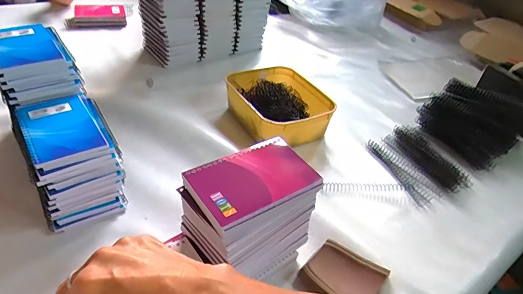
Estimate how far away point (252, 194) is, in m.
0.378
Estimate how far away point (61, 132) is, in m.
0.460
